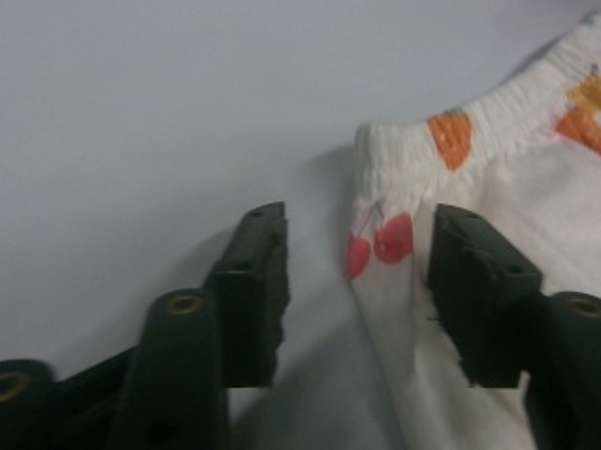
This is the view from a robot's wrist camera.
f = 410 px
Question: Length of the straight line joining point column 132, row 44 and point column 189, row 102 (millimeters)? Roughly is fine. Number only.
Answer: 32

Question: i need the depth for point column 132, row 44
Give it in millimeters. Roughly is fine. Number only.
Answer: 140

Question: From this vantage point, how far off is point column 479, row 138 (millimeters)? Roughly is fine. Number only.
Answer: 113

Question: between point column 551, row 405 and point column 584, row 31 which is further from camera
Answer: point column 584, row 31

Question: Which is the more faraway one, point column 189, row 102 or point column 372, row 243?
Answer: point column 189, row 102

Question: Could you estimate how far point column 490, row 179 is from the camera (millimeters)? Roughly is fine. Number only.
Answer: 109

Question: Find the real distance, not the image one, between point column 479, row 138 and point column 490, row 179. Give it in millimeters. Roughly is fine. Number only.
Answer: 13

